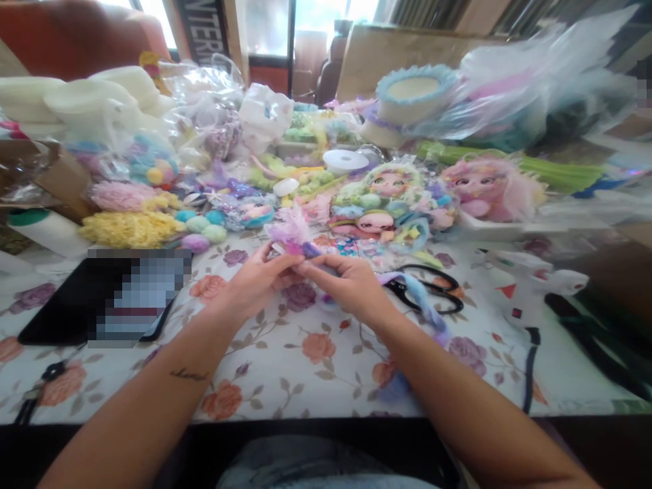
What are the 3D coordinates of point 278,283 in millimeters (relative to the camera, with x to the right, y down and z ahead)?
(-62, 67, 266)

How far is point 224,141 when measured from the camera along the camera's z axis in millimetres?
428

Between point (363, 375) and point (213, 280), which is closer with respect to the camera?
point (363, 375)

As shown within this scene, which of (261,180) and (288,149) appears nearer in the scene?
(261,180)

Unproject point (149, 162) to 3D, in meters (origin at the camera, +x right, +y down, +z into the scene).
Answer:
(-0.282, -0.173, 0.302)

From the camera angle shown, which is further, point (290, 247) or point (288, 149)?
point (288, 149)

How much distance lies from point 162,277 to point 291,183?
0.33 meters

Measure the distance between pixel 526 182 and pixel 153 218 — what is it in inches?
21.49

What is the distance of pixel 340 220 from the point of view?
15.76 inches

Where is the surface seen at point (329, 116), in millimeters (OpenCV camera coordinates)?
(4, -498, 638)

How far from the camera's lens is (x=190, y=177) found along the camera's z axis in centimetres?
37.5

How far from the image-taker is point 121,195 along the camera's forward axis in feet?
0.85

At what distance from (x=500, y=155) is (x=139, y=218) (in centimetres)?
58.3

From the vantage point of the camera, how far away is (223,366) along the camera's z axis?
219mm

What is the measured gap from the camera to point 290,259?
9.40 inches

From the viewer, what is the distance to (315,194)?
39.4cm

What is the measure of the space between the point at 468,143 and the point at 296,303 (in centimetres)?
57.9

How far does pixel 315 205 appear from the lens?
1.240 ft

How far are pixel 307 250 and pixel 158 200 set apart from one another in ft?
0.85

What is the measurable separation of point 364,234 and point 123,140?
0.46 metres

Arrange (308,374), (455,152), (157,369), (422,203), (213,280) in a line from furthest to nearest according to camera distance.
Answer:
1. (455,152)
2. (422,203)
3. (213,280)
4. (308,374)
5. (157,369)

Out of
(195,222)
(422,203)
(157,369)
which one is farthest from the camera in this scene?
(422,203)

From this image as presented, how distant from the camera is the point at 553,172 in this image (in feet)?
1.55
